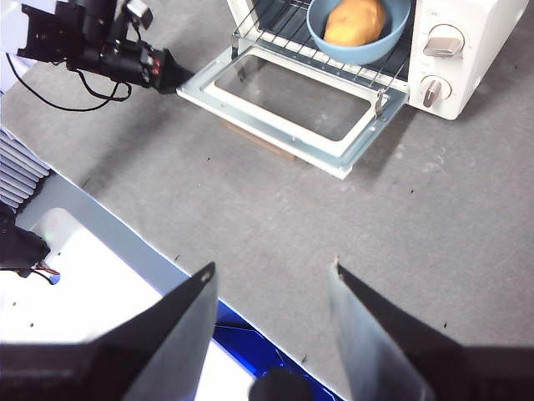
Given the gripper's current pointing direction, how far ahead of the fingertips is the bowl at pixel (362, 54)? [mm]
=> 350
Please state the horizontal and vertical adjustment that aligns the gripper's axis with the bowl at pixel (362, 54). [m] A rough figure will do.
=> right 0.10 / up 0.07
